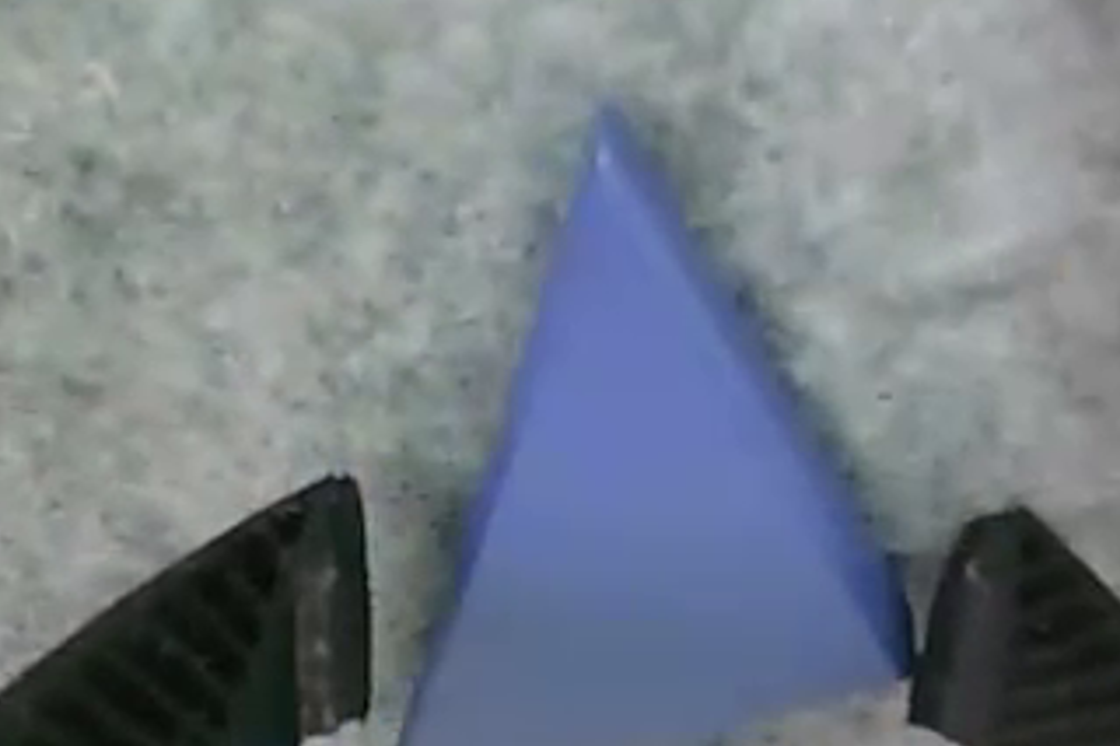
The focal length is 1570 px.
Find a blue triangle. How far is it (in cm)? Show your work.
Location: (677, 579)
Opposite edges: (494, 463), (901, 592)
Size in pixels = sqrt((901 - 494)^2 + (592 - 463)^2) = 427 px
True size: about 3.2 cm
Depth = focal length * true size / size in pixels = 1570 * 3.2 / 427 = 11.8 cm
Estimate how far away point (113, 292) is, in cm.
11.8
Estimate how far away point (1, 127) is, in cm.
11.3
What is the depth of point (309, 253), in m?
0.114
